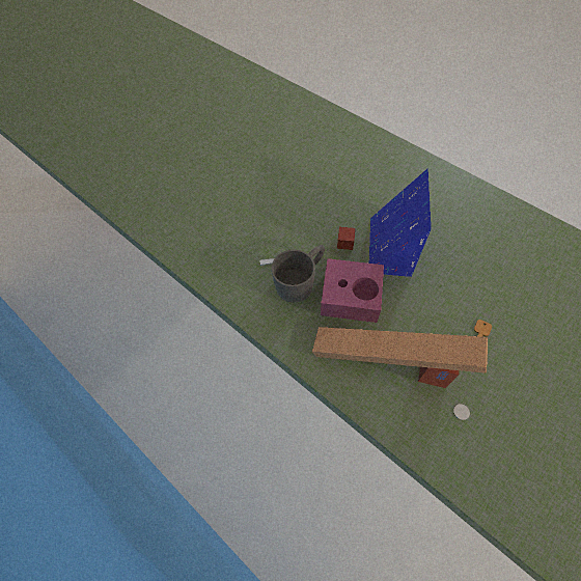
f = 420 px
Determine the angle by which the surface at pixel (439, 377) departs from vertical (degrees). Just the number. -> 0
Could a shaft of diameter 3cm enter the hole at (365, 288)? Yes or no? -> yes
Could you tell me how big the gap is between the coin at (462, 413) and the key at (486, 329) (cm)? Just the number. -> 9
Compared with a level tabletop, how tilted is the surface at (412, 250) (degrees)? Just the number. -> 90
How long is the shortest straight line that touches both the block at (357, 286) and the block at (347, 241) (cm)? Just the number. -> 5
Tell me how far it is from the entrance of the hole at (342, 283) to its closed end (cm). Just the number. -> 2
